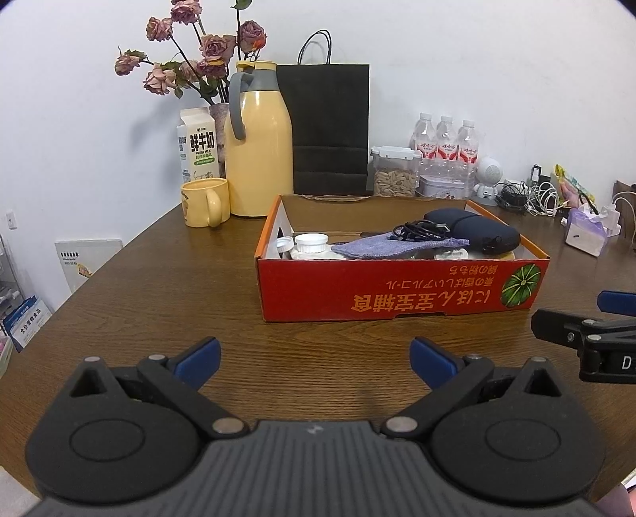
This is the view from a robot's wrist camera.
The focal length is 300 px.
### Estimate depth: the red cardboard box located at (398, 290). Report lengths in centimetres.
27.6 centimetres, roughly.

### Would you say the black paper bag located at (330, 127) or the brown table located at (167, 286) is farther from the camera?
It's the black paper bag.

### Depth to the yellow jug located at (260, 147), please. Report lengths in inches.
About 20.5 inches.

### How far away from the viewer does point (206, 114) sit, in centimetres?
Approximately 58.8 centimetres.

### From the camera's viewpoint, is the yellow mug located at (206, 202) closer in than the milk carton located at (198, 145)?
yes

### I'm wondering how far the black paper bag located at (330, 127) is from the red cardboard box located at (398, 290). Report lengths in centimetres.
Best guess: 49.2 centimetres.

